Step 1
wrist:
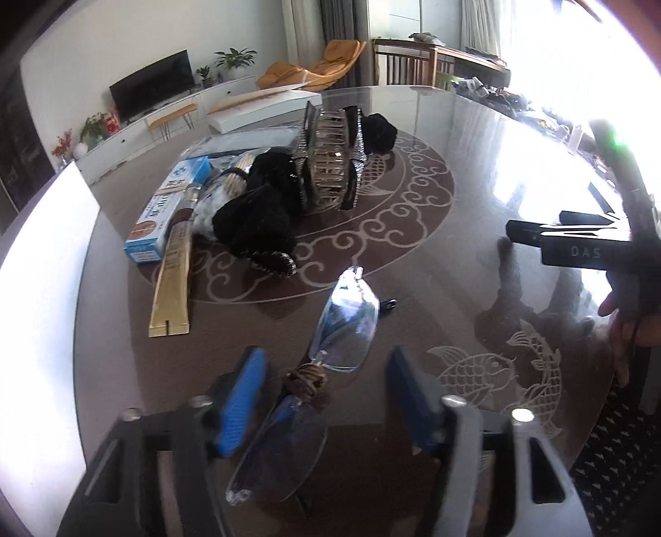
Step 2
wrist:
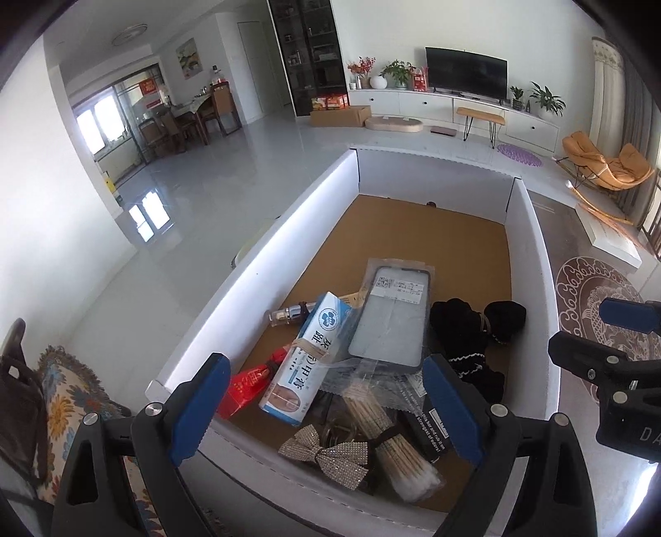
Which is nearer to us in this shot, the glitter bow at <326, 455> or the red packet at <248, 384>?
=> The glitter bow.
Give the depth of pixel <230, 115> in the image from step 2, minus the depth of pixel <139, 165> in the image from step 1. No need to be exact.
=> 303 centimeters.
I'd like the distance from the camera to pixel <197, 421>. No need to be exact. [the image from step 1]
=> 6 centimeters.
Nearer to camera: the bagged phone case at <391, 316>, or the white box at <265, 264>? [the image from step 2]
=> The bagged phone case.
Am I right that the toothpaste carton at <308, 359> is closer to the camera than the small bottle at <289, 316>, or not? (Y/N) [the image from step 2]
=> Y.
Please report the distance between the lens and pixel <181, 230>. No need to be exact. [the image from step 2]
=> 180 centimeters.
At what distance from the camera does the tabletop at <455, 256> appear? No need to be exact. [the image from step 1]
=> 17 centimeters.
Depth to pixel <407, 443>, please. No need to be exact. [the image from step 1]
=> 10 centimeters.
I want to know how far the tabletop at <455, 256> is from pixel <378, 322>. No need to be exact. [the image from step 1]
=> 8 centimeters.
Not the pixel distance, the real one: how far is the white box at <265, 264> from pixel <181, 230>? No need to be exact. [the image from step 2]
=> 190 centimeters.
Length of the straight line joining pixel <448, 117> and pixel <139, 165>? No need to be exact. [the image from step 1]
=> 61 centimeters.
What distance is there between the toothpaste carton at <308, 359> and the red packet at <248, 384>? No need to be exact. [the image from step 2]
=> 7 centimeters.
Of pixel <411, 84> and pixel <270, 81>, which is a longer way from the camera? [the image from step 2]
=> Pixel <270, 81>.
